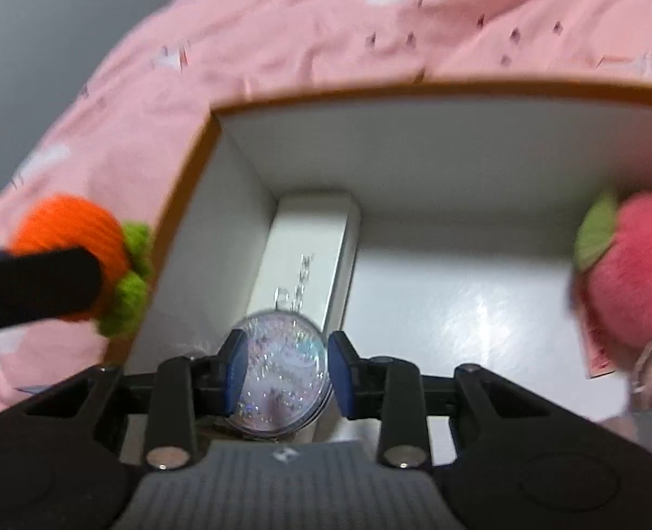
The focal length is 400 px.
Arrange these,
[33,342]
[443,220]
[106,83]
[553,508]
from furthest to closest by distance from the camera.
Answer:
1. [106,83]
2. [443,220]
3. [33,342]
4. [553,508]

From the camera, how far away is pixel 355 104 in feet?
0.625

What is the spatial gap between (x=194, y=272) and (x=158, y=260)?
0.029m

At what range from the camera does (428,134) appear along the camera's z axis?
0.197m

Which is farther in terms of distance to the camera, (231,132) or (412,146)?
(231,132)

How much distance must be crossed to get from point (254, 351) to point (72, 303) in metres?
0.134

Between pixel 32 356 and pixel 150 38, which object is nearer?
pixel 32 356

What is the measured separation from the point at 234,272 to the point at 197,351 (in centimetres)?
5.6

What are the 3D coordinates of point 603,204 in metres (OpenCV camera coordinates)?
(0.148, -0.029, 0.176)

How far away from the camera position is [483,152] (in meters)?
0.197

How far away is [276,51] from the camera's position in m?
0.343

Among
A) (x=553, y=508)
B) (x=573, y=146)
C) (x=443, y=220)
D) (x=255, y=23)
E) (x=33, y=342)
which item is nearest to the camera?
(x=553, y=508)

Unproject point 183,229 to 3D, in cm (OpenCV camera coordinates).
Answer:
(-7.4, -1.8, 20.2)

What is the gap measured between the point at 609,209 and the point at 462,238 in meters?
0.102

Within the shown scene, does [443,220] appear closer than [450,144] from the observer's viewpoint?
No

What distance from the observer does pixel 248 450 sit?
0.057 metres

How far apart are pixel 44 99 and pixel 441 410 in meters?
1.602

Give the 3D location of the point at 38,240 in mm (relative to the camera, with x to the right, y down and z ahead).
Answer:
(-81, -6, 94)

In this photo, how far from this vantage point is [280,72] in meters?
0.320

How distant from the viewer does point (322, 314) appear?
23.0cm

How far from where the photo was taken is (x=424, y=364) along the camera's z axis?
0.744 feet

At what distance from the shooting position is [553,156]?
7.17 inches

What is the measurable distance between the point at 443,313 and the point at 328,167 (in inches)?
4.45
